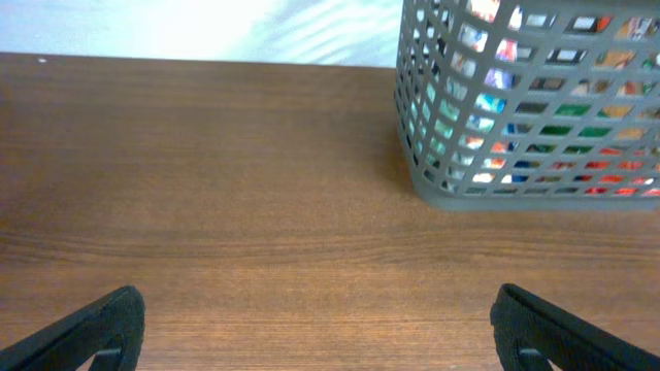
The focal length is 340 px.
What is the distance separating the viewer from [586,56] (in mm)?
235

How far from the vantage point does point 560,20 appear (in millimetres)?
212

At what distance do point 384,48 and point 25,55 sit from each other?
64.3 cm

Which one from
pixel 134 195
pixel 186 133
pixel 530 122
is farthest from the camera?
pixel 186 133

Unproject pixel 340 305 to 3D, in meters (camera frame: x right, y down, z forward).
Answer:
(0.010, 0.114, 0.321)

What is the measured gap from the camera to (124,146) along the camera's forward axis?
44.8 centimetres

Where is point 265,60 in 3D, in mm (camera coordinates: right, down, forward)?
(-122, -238, 628)

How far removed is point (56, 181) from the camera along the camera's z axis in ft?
1.312

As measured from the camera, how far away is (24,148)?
1.418 feet

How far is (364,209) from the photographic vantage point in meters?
0.403

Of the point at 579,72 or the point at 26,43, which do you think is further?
the point at 26,43

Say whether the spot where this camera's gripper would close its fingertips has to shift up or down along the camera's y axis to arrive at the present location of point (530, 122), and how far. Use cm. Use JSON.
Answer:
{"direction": "up", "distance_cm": 8.9}

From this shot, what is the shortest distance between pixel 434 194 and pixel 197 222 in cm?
27.6

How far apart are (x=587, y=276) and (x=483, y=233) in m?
0.114

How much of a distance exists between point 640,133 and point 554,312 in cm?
33.3

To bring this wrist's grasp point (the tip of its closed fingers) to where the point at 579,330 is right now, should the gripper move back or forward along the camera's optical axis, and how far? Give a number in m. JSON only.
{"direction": "back", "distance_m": 0.025}

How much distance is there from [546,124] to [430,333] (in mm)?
213

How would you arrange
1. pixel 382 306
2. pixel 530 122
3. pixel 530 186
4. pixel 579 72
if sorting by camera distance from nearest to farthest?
pixel 579 72
pixel 530 122
pixel 382 306
pixel 530 186

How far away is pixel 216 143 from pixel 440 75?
0.308m

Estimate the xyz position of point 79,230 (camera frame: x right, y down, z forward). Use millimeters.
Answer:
(-270, 47, 357)

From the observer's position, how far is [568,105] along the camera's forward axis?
28.1 centimetres

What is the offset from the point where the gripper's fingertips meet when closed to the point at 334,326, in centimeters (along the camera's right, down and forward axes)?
(0.5, 9.5, 21.2)

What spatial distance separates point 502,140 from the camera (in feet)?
0.993

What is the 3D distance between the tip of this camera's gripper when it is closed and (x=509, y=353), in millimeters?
51

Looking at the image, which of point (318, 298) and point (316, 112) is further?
point (316, 112)

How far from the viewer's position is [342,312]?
31.7cm

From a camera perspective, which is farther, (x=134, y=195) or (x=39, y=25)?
(x=39, y=25)
